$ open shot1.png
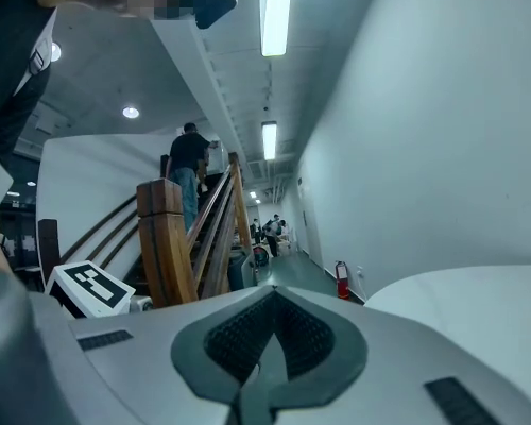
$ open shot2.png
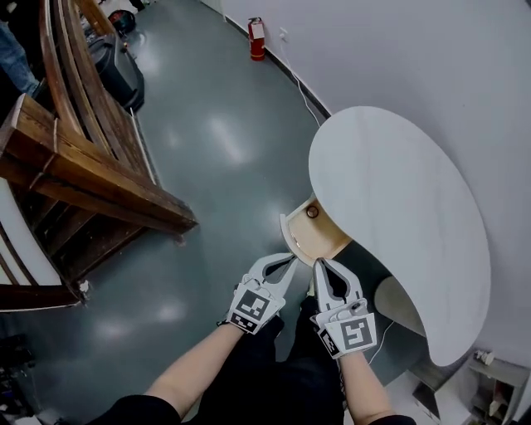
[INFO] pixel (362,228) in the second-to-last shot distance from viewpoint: 1.2 m
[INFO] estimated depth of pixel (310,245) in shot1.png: 3.3 m
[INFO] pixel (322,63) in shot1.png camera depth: 1.2 m
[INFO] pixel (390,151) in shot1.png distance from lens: 0.7 m
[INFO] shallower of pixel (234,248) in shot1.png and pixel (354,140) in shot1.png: Pixel (354,140) in shot1.png
